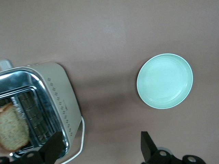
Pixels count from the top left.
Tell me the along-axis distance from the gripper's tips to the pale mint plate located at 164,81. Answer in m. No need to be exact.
0.32 meters ahead.
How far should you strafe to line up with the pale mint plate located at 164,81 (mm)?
Best guess: 206 millimeters to the right.
